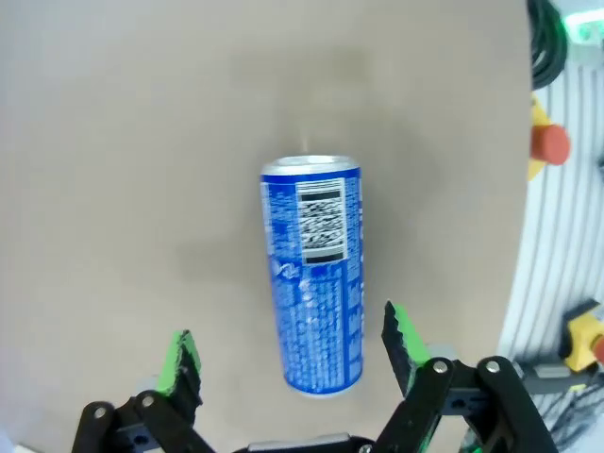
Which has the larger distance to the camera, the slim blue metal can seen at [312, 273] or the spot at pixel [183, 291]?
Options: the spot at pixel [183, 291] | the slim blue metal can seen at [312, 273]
the spot at pixel [183, 291]
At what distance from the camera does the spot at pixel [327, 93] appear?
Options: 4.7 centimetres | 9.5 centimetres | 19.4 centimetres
19.4 centimetres
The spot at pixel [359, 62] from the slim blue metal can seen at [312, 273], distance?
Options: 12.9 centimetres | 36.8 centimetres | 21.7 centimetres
12.9 centimetres
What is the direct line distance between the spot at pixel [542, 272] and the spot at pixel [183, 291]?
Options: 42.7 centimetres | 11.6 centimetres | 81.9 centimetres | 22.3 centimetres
42.7 centimetres
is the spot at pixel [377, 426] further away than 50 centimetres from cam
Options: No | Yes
No
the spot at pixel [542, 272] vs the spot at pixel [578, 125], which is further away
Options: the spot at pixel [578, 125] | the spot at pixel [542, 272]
the spot at pixel [542, 272]
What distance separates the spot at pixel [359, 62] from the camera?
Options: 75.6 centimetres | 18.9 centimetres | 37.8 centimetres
18.9 centimetres
